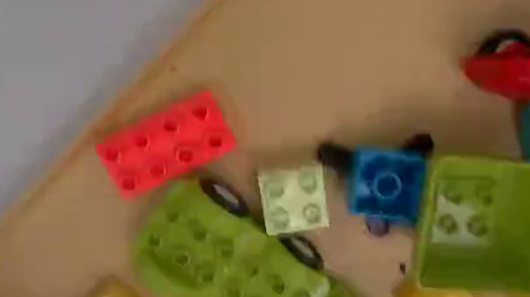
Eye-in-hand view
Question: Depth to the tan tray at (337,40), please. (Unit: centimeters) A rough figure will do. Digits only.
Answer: 25

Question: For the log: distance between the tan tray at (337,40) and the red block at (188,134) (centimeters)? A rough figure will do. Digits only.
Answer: 9

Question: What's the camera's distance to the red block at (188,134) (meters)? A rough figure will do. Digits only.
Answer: 0.24

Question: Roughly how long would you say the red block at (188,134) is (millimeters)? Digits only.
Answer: 64

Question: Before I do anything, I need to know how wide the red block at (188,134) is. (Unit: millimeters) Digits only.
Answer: 32

